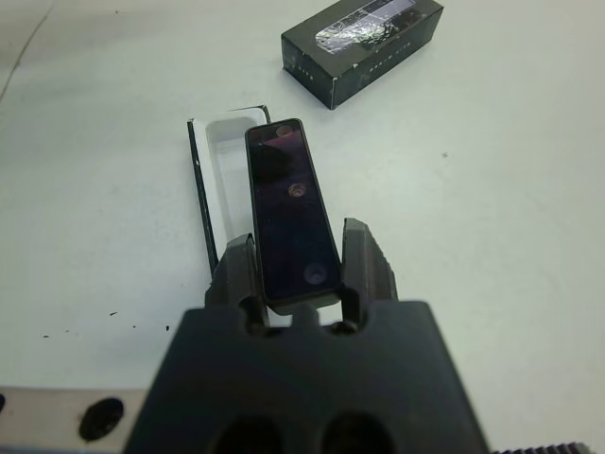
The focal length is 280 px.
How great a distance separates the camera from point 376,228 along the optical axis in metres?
0.178

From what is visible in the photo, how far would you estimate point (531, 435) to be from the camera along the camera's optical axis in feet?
0.471

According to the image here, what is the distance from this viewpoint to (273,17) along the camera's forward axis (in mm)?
237

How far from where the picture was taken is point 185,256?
16.7 cm

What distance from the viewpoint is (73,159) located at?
0.185 m

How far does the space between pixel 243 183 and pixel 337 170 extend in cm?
6.3

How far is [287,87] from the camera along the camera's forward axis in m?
0.213

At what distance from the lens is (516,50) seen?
9.41 inches

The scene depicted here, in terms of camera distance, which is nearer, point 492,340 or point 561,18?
point 492,340

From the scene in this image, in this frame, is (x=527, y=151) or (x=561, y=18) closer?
(x=527, y=151)

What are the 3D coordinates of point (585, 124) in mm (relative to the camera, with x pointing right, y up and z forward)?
(216, 94, 215)

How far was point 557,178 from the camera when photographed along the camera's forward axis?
0.197 metres

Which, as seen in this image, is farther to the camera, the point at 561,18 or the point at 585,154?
the point at 561,18

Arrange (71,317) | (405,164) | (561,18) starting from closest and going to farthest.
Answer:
(71,317) < (405,164) < (561,18)

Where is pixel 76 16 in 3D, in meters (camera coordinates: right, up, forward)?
(-0.204, 0.196, 0.231)

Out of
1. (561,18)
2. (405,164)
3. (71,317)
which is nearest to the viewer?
(71,317)

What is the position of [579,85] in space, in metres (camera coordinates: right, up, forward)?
(0.227, 0.133, 0.229)

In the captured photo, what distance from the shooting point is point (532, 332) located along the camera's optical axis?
0.161 m

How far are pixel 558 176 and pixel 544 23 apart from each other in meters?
0.177

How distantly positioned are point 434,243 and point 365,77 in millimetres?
131

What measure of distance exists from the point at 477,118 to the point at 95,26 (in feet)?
1.050

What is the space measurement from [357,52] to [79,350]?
24.8cm

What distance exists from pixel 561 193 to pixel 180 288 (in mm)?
258
